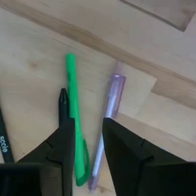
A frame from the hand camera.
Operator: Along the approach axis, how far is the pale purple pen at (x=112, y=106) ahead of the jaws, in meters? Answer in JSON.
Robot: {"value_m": 0.061}
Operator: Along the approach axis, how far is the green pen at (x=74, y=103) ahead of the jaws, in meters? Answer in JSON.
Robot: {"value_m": 0.057}
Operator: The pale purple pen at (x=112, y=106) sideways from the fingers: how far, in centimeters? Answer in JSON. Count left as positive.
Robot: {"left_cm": -2.5}
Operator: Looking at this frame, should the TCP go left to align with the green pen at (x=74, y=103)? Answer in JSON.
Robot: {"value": true}
